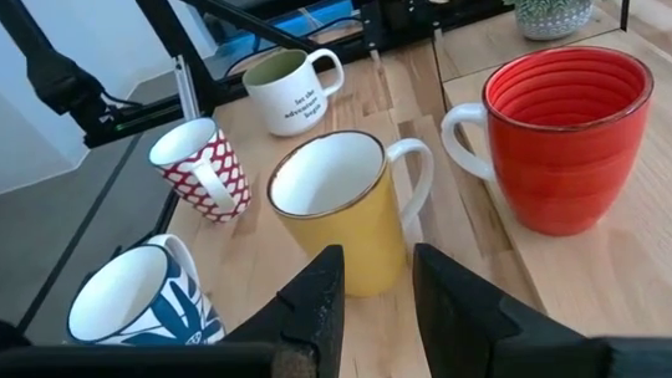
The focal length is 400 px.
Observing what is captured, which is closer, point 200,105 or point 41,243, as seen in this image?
point 200,105

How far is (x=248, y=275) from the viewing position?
0.415m

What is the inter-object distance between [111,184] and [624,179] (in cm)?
282.9

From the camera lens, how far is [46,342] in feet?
5.613

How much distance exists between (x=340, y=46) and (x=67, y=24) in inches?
129.84

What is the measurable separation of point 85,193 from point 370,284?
2793 mm

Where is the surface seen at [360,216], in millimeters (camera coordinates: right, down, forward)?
(17, 19, 276)

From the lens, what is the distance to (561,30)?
0.515 meters

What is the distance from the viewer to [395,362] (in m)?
0.301

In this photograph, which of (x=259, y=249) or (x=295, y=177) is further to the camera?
(x=259, y=249)

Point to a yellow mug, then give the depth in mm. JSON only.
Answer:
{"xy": [341, 210], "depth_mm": 267}

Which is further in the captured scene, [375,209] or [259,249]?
[259,249]

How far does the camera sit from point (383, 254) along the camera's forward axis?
1.034 ft

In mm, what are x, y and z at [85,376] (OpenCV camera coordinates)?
(-22, 17, 36)

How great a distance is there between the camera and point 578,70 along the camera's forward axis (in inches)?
10.03

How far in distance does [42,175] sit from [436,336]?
3.542 m

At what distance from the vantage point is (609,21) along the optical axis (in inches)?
20.59

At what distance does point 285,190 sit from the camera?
31.9cm

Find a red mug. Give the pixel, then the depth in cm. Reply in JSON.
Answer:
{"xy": [563, 136], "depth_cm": 20.9}
